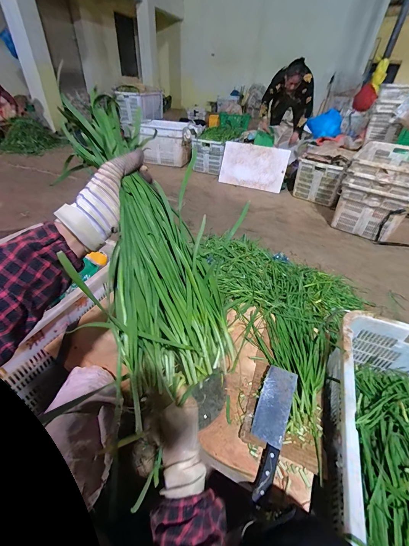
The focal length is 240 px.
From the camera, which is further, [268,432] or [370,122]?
[370,122]

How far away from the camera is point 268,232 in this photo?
1656 millimetres

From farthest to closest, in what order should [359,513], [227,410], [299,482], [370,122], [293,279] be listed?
[370,122] > [293,279] > [227,410] > [299,482] > [359,513]

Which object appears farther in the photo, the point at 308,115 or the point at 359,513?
the point at 308,115

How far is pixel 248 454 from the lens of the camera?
499mm

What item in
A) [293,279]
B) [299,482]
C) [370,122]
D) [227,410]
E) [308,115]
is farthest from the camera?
[308,115]

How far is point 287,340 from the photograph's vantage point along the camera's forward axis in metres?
0.69

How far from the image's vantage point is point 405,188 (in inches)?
53.14

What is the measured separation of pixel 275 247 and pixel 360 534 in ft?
4.22

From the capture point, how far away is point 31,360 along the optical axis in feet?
2.10

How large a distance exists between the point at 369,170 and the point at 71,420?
5.879 feet

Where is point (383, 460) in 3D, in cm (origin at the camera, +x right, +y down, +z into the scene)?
(35.8, 37.4, 47.8)

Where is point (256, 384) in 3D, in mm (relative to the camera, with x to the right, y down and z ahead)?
(133, 285, 610)

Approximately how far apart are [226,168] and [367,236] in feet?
4.29

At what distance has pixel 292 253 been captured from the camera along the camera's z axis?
1469mm

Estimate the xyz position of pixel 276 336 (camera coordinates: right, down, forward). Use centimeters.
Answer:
(21.4, 18.9, 71.1)

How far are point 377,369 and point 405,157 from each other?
1642 millimetres

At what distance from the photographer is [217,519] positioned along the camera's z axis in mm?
287

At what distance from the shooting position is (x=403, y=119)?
157.7cm

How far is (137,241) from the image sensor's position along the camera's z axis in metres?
0.33

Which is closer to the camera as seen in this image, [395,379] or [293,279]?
[395,379]

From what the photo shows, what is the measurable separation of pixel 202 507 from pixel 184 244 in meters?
0.33

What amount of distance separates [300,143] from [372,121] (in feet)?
2.15
